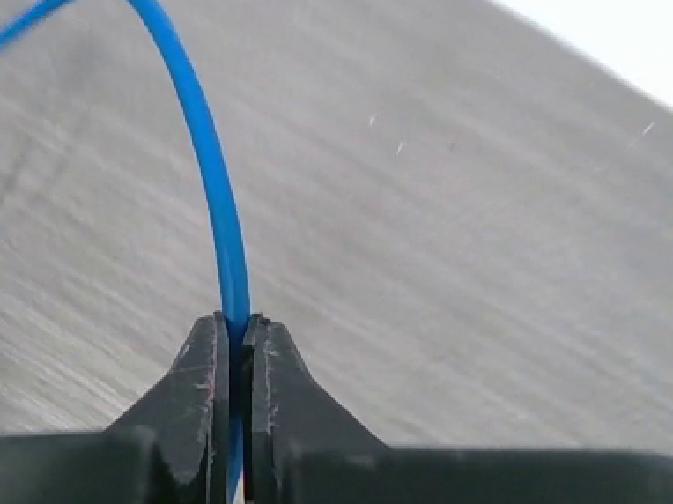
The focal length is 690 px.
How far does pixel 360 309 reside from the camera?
0.347 metres

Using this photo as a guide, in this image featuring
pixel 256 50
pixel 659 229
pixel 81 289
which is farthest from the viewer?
pixel 659 229

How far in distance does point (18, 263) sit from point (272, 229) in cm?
12.5

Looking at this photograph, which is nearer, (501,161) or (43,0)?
(43,0)

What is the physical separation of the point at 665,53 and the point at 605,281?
14.2 centimetres

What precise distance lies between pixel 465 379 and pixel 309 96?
0.546 ft

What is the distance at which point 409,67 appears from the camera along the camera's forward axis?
38.2 cm

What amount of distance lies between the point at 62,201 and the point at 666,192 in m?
0.322

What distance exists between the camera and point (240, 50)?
1.197 ft

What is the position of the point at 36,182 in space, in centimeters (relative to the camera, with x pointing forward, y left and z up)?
(32.8, 14.9, 3.5)

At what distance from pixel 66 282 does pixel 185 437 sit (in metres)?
0.266

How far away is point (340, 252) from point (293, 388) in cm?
25.3

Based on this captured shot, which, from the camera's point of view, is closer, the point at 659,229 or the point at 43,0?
the point at 43,0

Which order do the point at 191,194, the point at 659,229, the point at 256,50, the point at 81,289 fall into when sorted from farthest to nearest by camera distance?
1. the point at 659,229
2. the point at 256,50
3. the point at 191,194
4. the point at 81,289

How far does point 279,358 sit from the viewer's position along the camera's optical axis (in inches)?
4.45

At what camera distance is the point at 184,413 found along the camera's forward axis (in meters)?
0.088

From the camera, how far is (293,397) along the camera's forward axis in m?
0.096

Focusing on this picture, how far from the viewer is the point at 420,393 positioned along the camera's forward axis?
34.4cm

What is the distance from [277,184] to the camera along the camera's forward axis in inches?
13.88

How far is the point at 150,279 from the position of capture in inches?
12.95

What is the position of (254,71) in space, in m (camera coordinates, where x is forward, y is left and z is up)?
(0.364, 0.044, 0.096)

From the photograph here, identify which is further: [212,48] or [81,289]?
[212,48]

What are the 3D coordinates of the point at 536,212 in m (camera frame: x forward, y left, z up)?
(0.378, -0.105, 0.021)
